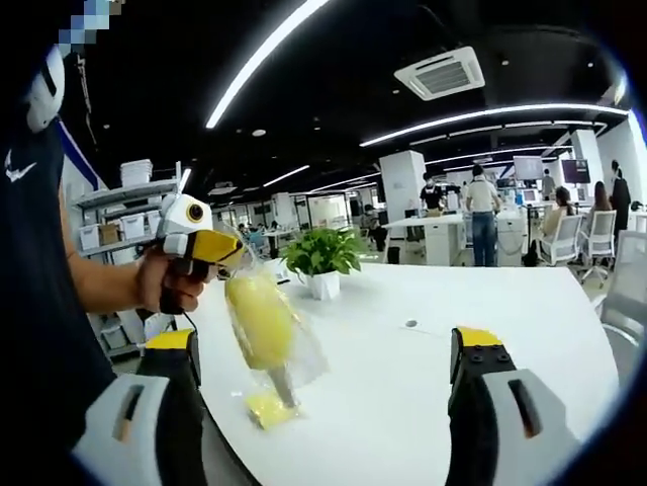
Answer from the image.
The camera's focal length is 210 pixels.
> What's the distance to pixel (400,399) from the camera position? Use m. Roughly is fine.
0.3
> Depth reading at pixel (442,203)? Use m. Roughly is fine.
4.0
> Is pixel (376,96) in excess of 5 m from the lens?
No
> From the camera, how far is pixel (367,142)? Use m. Roughly is fine.
4.3
